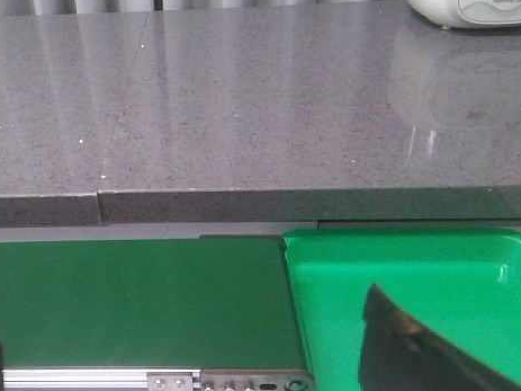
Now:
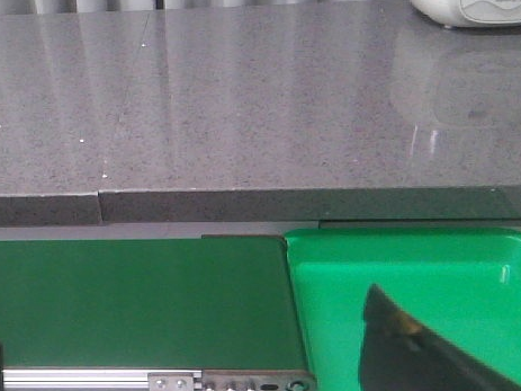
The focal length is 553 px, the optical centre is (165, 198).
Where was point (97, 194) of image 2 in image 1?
[96, 194]
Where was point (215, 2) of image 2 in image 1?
[214, 4]
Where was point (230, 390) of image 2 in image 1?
[228, 389]
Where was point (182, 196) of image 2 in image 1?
[181, 197]
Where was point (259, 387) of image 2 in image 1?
[258, 386]
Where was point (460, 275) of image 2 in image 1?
[459, 275]
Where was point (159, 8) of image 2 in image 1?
[158, 9]
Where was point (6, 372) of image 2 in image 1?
[6, 372]
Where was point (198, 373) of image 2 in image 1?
[197, 373]
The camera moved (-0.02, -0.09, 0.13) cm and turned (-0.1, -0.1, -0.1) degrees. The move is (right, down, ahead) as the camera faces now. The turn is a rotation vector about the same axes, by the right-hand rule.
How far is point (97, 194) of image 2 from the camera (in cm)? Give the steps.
Same point in image 1: (96, 194)
Lens distortion: small
With the camera's turn undone = (96, 194) rotated by (0.1, 0.1, 0.1) degrees = (97, 193)
Shift in y = 193 - 194 = -1 px, too small to triangulate
Depth ≈ 55.3 cm
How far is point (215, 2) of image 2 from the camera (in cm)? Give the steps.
Same point in image 1: (214, 4)
Lens distortion: small
With the camera's turn undone = (214, 4) rotated by (0.1, 0.1, 0.1) degrees = (215, 3)
Shift in y = 3 - 2 = 1 px, too small to triangulate
Depth ≈ 107.3 cm
